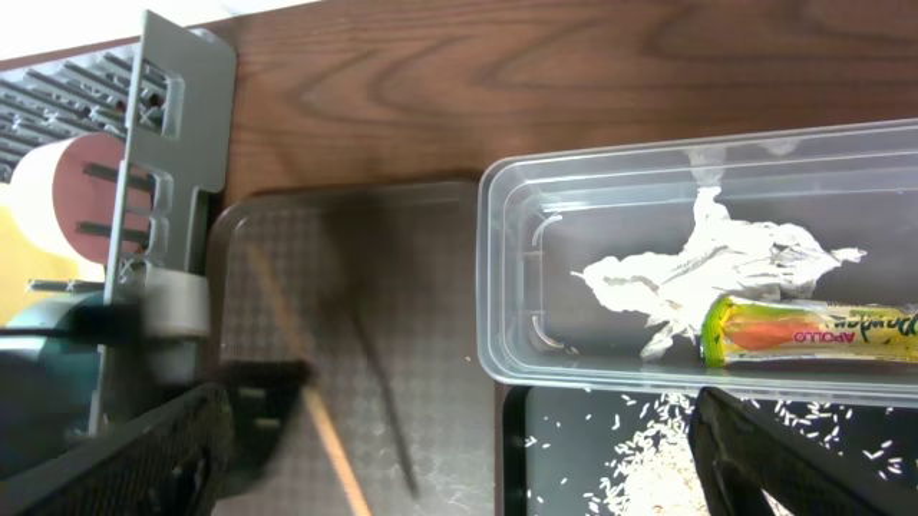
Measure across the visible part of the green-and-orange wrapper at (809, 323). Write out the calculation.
Physical size ≈ 3.5 cm
Edges: (809, 301), (809, 359)
Size in the image = 359 − 301 = 58 px
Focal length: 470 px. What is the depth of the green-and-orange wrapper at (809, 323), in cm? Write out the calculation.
Depth = focal length × physical size ÷ size in the image = 470 × 3.5 ÷ 58 = 28.4 cm
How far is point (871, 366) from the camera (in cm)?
27.0
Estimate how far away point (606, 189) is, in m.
0.335
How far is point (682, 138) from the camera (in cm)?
34.7
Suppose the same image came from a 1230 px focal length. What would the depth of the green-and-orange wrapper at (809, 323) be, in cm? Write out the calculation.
Depth = focal length × physical size ÷ size in the image = 1230 × 3.5 ÷ 58 = 74.2 cm
